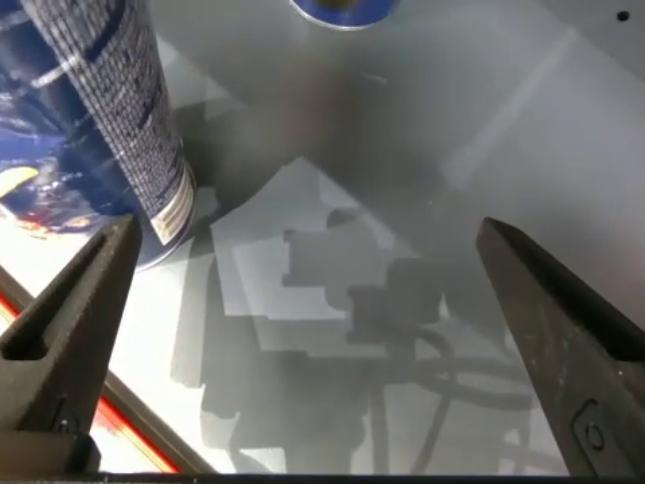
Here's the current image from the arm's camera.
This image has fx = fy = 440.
depth of point (188, 408)
[meters] The z-distance from the camera to point (188, 408) is 0.180 m.
So how far away from us is point (583, 304) in this picture? [meters] Point (583, 304) is at a depth of 0.094 m.
From the camera's point of view, is point (562, 196) more than 0.5 m away? Nope.
How far from the camera would you say point (399, 274) is? [meters] The z-distance from the camera to point (399, 274) is 0.220 m.
How far off is point (593, 35) from whoever took this picture? [meters] The depth of point (593, 35) is 0.285 m.
